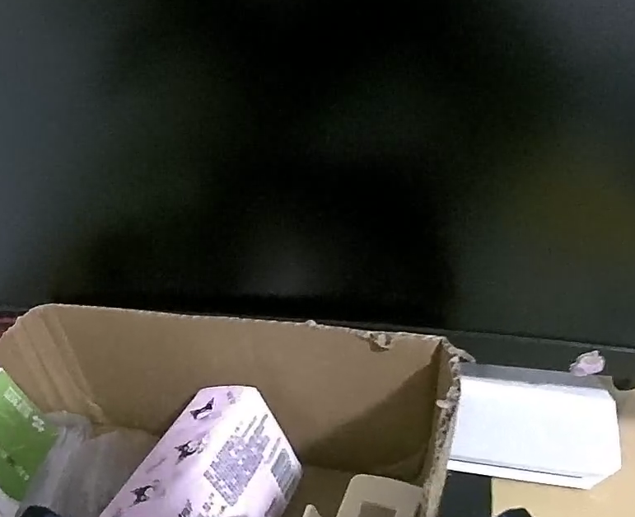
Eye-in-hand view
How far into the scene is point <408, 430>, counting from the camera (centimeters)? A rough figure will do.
24 cm
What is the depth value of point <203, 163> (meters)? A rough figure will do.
0.21 m
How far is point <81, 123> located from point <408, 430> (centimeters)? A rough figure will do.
21 cm
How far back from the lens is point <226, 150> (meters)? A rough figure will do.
0.20 m
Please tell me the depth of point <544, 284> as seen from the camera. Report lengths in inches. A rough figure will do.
8 in
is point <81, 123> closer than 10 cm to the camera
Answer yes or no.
no
